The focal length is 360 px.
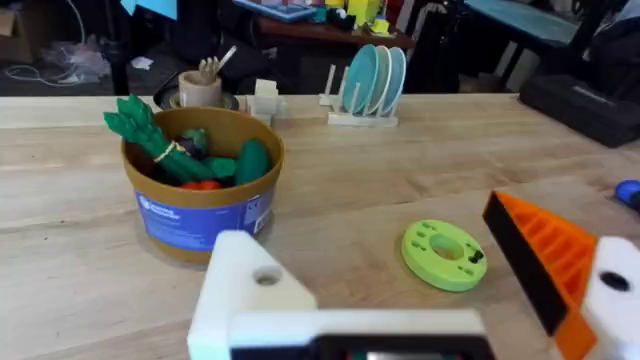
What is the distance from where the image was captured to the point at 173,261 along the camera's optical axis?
342mm

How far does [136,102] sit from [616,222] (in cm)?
64.4

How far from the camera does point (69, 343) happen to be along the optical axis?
26.8cm

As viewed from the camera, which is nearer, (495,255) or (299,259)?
(299,259)

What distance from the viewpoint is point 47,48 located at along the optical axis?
8.760 feet

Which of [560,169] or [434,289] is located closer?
[434,289]

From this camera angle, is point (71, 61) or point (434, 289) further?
point (71, 61)

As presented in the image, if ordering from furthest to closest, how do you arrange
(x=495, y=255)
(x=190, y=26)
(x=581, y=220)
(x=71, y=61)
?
(x=71, y=61) → (x=190, y=26) → (x=581, y=220) → (x=495, y=255)

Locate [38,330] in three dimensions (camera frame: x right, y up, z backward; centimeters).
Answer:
(-20.8, -11.0, -27.2)

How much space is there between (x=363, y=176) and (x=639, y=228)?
1.355 ft

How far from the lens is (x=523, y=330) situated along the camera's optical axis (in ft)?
1.15

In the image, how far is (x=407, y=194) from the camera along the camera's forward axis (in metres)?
0.49

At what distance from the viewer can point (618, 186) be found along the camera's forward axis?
0.58m

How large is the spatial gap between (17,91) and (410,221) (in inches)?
110.52

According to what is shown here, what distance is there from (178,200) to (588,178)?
672mm

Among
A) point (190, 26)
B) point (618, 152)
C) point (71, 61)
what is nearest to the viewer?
point (618, 152)

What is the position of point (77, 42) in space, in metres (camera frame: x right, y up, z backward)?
(-1.835, 1.079, -2.782)

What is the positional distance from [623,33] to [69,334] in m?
1.89

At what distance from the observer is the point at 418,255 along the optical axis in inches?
14.77

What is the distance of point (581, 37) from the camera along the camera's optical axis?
1478 mm

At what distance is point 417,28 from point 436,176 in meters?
2.57

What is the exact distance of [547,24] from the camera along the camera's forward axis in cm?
203.4

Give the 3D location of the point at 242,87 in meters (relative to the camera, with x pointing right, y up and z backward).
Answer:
(-0.401, 0.515, -1.949)
